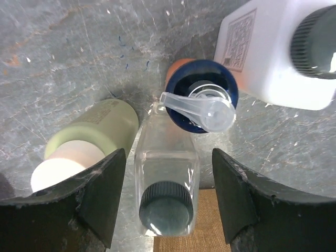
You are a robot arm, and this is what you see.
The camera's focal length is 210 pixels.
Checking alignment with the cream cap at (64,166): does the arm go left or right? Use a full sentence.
To center on the cream cap at (64,166), the arm must translate left.
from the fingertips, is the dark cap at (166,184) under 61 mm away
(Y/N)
Y
